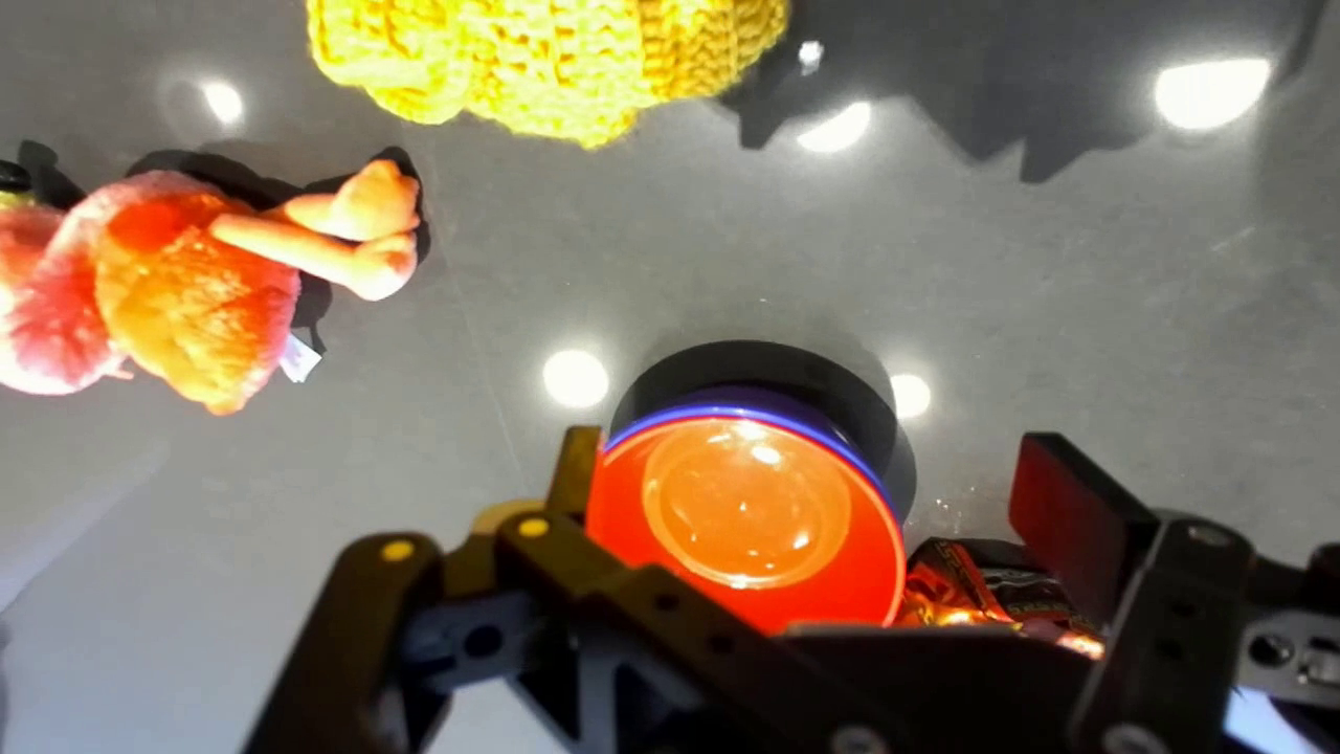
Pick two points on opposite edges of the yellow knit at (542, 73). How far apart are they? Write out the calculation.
True span ≈ 14.0 cm
Endpoints: (325, 73), (740, 73)
Span in the image = 740 − 325 = 415 px
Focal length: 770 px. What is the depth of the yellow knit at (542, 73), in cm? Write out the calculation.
Depth = focal length × true span ÷ span in the image = 770 × 14.0 ÷ 415 = 26.0 cm
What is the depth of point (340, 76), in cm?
26.0
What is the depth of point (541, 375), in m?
0.361
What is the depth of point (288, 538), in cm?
47.7
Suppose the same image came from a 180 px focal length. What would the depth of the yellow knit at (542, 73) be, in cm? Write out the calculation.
Depth = focal length × true span ÷ span in the image = 180 × 14.0 ÷ 415 = 6.1 cm
